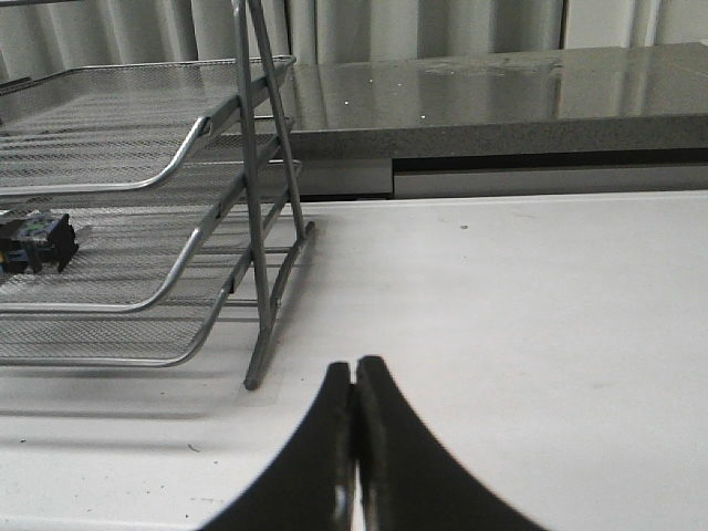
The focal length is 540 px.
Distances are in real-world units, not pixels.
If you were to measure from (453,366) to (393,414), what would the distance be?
1.086 feet

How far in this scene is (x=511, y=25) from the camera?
122.3 centimetres

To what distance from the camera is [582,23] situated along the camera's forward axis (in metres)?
1.16

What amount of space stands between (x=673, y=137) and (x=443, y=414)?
47.2cm

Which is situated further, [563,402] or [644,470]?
[563,402]

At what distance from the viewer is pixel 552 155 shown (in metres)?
0.67

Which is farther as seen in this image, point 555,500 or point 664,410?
point 664,410

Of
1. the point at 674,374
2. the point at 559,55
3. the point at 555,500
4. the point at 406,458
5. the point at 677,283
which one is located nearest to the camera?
the point at 406,458

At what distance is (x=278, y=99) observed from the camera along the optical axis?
1.600 ft

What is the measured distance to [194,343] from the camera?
1.188 feet

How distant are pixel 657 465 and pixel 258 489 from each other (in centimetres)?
32.7

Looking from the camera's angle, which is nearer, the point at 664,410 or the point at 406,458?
the point at 406,458

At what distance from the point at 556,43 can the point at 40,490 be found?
1.25 m

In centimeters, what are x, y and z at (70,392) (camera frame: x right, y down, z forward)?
(-20.8, 10.4, 40.8)

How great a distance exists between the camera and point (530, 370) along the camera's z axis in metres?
0.40

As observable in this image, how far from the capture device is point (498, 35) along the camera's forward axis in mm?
1220

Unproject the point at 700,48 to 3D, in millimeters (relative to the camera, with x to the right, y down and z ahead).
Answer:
(676, -395, 1058)

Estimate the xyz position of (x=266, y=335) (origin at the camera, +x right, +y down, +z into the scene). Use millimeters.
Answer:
(-67, 66, 433)

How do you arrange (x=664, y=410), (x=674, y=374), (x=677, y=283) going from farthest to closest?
1. (x=677, y=283)
2. (x=674, y=374)
3. (x=664, y=410)

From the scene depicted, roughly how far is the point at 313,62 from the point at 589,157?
0.77m

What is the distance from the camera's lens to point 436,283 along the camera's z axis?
0.51 metres

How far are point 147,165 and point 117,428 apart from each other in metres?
0.18

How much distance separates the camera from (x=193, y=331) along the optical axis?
38.9 cm
